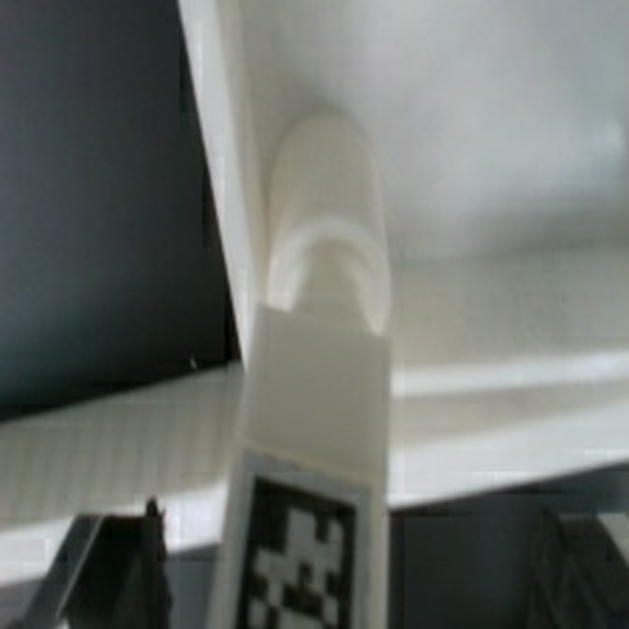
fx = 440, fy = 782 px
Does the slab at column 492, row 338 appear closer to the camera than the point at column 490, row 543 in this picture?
yes

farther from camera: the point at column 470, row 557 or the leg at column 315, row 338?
point at column 470, row 557

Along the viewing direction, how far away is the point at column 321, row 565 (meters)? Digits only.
0.080

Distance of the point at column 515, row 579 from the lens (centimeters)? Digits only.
26.5

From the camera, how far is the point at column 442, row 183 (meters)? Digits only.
0.137

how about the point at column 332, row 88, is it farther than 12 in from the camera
no

